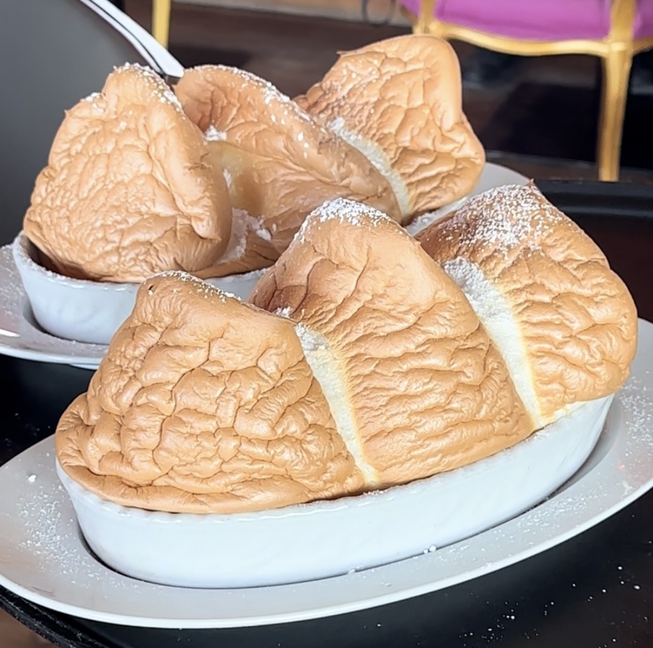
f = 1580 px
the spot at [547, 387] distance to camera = 0.716 metres.
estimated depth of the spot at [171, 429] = 0.651 metres.
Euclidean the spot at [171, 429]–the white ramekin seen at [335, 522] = 0.078 metres.
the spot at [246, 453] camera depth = 0.652 metres.
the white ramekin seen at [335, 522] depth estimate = 0.654 metres.
